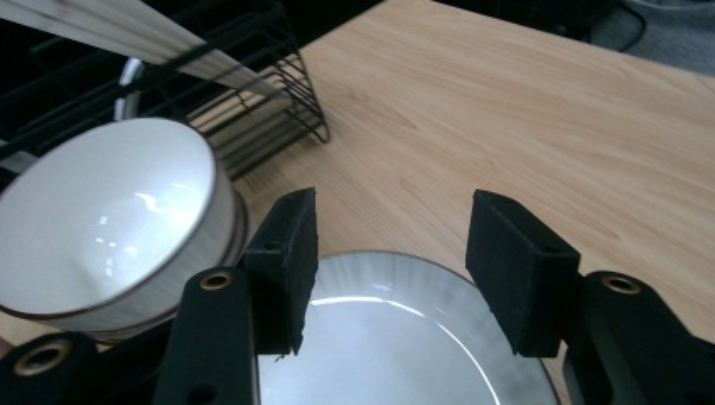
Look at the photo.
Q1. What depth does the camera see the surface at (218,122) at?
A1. 0.394 m.

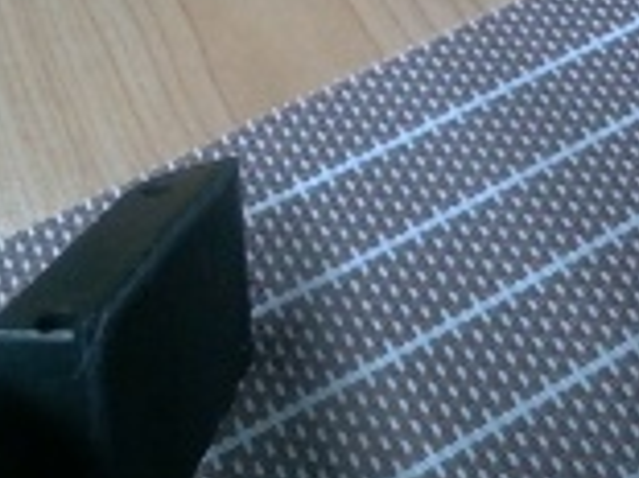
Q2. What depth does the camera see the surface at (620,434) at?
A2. 0.097 m.

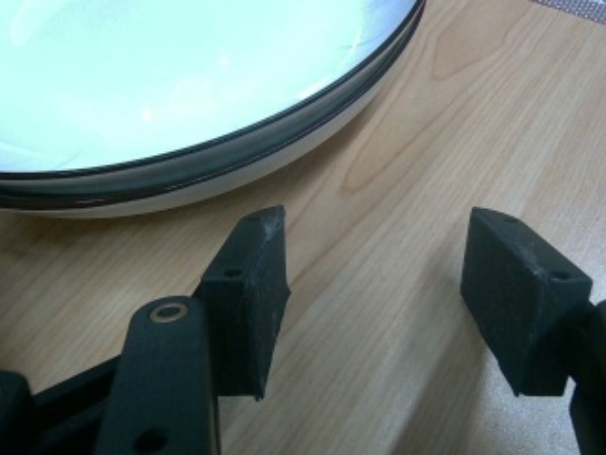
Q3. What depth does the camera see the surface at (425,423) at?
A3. 0.090 m.

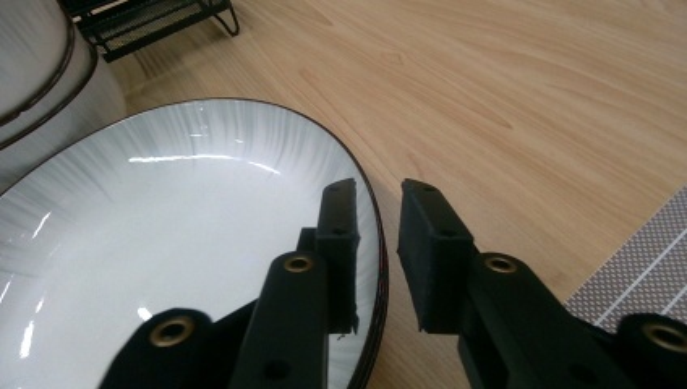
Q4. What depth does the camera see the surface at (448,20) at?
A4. 0.281 m.

